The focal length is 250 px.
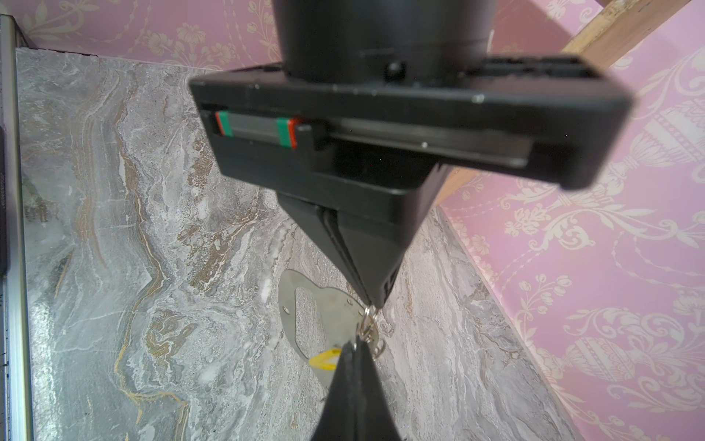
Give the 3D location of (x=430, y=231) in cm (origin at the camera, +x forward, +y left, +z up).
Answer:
(60.4, -18.4, -3.8)

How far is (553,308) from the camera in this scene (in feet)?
1.73

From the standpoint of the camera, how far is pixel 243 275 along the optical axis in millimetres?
365

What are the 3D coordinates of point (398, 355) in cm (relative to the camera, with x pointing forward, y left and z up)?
(41.5, -7.4, -22.1)

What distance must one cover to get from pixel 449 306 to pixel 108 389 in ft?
1.71

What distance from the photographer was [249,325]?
338 mm

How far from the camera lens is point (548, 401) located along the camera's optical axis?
1.680 feet

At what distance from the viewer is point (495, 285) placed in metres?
0.61

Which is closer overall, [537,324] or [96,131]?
[96,131]

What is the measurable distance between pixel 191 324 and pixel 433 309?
0.41 meters

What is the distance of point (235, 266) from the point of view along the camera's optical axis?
365 millimetres

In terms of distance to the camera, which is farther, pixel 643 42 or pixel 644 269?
pixel 644 269

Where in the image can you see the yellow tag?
(324, 361)

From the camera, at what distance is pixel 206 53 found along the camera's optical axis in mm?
559

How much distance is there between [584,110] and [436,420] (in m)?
0.49

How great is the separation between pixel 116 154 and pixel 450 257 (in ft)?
2.13

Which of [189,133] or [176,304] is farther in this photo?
[189,133]

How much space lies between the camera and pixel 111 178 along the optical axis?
346 millimetres
